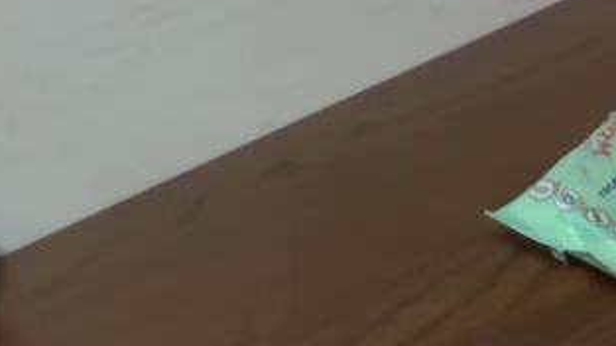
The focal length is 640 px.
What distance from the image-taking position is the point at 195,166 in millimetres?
611

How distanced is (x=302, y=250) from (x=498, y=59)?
27.4 cm

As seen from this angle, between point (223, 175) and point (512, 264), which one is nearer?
point (512, 264)

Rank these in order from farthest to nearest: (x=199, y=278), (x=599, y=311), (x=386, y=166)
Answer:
(x=386, y=166)
(x=199, y=278)
(x=599, y=311)

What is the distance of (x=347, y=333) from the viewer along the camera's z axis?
35.3 cm

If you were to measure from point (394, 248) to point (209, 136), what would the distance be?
0.259m

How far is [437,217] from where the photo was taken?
0.420 m

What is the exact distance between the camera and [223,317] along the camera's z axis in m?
0.398

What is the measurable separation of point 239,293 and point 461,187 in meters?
0.164

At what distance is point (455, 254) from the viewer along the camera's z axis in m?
0.384

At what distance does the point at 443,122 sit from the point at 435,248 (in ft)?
0.534

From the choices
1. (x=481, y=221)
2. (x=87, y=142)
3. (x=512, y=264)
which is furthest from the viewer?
(x=87, y=142)

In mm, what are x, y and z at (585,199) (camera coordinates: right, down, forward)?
(139, 14, 339)

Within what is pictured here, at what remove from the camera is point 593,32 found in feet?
1.900

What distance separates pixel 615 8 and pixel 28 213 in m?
0.561

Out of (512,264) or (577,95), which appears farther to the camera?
(577,95)

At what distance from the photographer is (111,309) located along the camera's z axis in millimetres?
448

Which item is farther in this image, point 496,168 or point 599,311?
point 496,168

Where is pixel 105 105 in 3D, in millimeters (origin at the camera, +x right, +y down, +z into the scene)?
(-183, -61, 564)

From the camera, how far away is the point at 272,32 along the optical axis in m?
0.583

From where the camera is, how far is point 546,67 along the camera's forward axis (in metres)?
0.550

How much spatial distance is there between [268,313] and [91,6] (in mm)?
310

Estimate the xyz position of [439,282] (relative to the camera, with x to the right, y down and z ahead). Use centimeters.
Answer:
(7.3, 6.2, 36.7)
